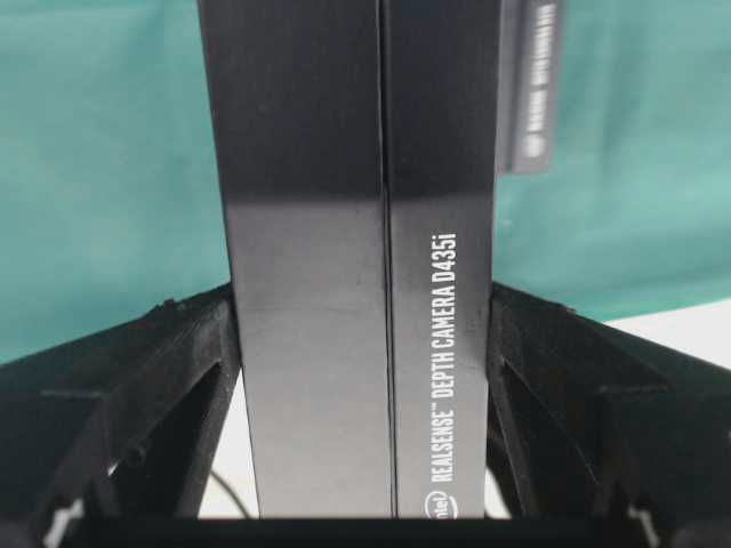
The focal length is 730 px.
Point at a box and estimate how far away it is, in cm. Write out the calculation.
Pixel: (344, 228)
Endpoints: (230, 259), (492, 259)
Apparent size = 492 - 230 = 262 px
Real size ≈ 5.3 cm
Depth = focal length · real size / apparent size = 730 · 5.3 / 262 = 14.8 cm
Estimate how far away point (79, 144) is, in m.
0.418
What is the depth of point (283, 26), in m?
0.130
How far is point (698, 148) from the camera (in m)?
0.487
